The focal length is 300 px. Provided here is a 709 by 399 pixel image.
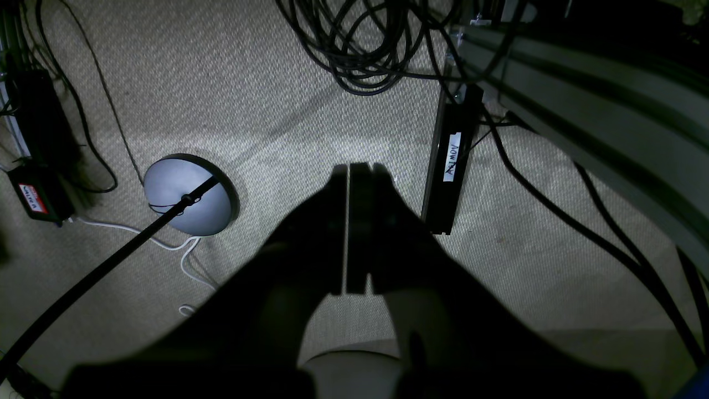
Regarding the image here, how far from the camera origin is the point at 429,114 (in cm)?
62.3

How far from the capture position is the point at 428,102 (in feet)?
2.010

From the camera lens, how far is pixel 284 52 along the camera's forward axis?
1.972ft

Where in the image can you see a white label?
[451,161]
